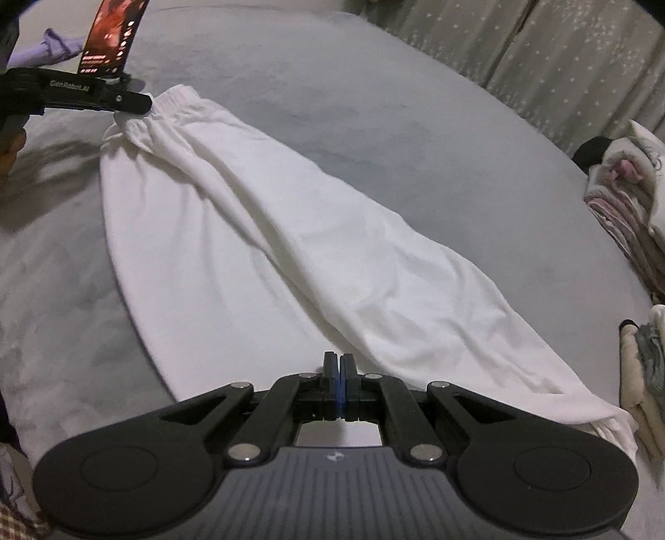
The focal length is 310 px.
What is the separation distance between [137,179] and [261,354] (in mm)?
175

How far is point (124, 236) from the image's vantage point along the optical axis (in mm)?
174

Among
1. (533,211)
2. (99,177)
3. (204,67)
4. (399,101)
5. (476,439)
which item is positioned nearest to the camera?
(476,439)

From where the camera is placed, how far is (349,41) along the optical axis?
2.417 ft

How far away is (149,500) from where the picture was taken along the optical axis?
0.036 m

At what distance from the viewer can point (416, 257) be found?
0.239m

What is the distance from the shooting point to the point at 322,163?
0.286m

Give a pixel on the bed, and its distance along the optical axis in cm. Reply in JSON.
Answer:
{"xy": [316, 83], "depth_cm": 41.5}

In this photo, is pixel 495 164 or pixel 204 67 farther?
pixel 495 164

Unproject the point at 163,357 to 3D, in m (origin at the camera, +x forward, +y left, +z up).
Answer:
(0.147, 0.092, -0.038)

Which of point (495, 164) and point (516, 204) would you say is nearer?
point (516, 204)

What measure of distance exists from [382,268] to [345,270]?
0.087 ft

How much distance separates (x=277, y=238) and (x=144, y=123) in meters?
0.186

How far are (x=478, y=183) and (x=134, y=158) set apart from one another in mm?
418

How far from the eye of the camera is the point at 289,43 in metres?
0.550

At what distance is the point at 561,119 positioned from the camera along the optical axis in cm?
153.0

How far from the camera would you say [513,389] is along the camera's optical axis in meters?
0.183

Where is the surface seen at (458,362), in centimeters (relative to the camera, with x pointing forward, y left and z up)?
(17.7, -7.7, -4.7)
